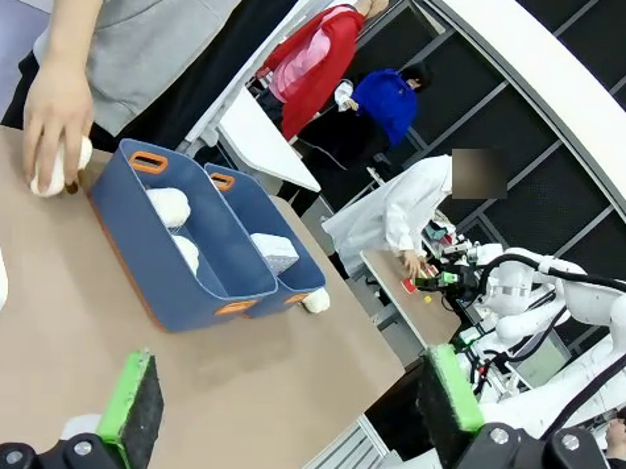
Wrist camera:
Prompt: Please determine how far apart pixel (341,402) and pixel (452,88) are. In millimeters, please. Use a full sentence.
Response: The distance separating pixel (341,402) and pixel (452,88) is roughly 4100 millimeters.

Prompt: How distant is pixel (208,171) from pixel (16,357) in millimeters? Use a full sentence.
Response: The distance of pixel (16,357) from pixel (208,171) is about 521 millimeters.

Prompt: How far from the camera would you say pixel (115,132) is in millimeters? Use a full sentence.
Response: The distance between the camera and pixel (115,132) comes out to 812 millimeters.

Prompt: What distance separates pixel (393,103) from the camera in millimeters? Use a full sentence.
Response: The camera is separated from pixel (393,103) by 3165 millimeters.

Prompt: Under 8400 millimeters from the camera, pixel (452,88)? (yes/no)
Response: yes

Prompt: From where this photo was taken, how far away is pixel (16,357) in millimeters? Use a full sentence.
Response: From the lens, pixel (16,357) is about 381 millimeters away.

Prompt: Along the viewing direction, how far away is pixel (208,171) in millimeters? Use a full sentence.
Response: Pixel (208,171) lies at roughly 839 millimeters from the camera.

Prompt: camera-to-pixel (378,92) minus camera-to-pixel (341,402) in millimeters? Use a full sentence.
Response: The distance from the camera to pixel (378,92) exceeds that to pixel (341,402) by 2359 millimeters.

